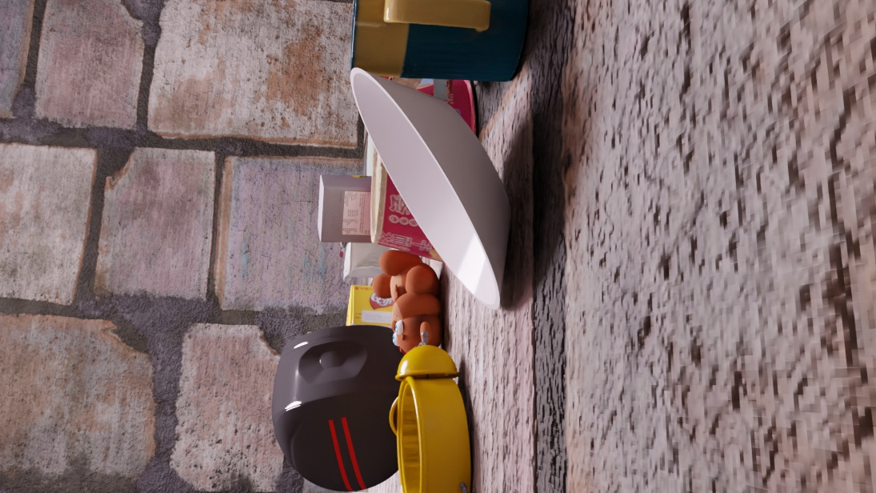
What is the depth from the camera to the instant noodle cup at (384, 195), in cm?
66.3
